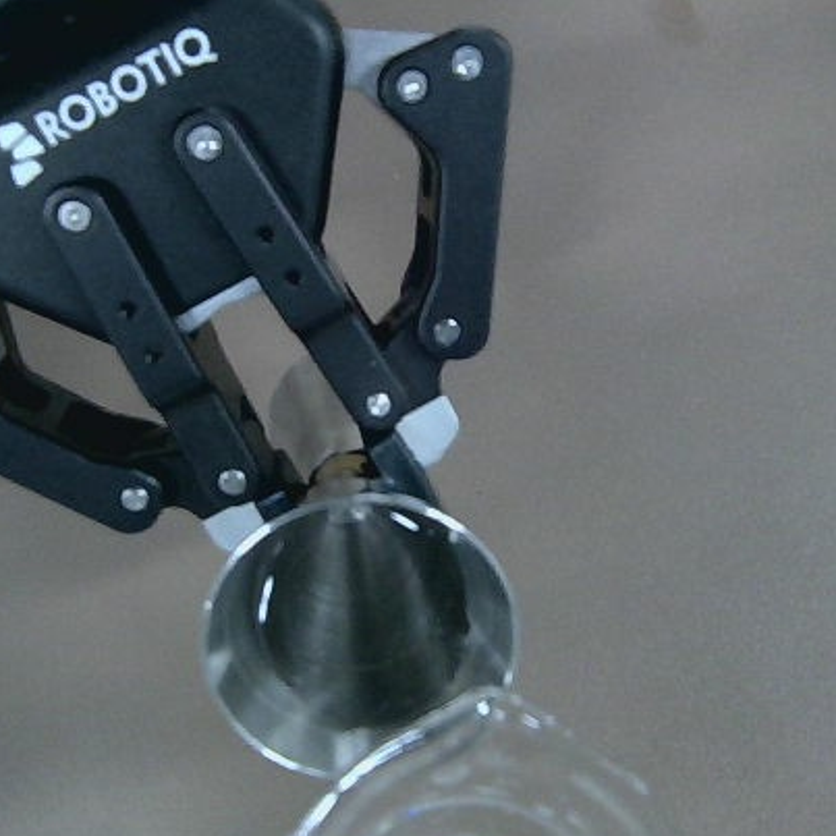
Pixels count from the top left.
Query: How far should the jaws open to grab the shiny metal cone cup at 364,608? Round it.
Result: about 5 centimetres
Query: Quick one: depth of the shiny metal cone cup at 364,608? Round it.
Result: about 16 centimetres
